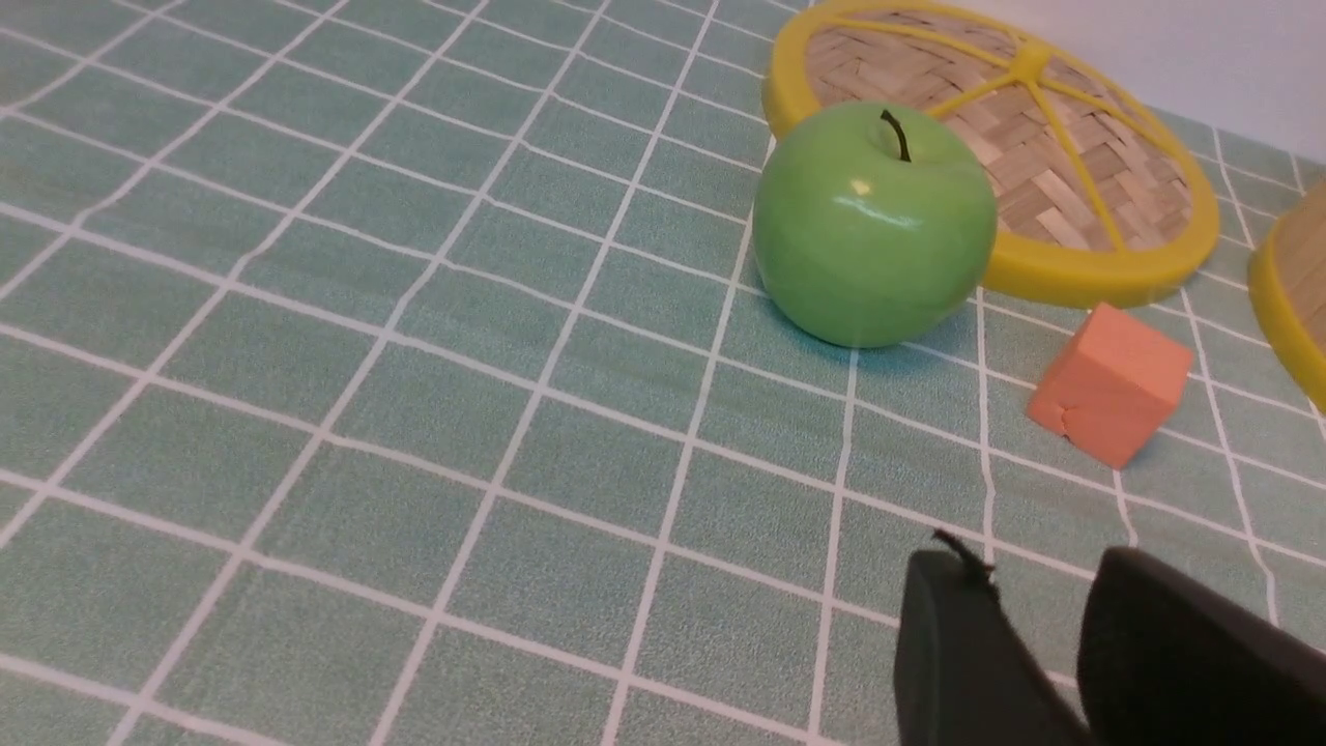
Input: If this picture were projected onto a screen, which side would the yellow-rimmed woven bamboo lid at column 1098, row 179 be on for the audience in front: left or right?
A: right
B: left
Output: A
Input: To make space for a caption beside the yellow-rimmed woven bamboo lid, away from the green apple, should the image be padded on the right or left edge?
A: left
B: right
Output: B
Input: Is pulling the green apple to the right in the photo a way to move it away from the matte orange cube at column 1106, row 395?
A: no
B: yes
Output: A
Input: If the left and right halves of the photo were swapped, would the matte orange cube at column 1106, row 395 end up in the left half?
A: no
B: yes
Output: B
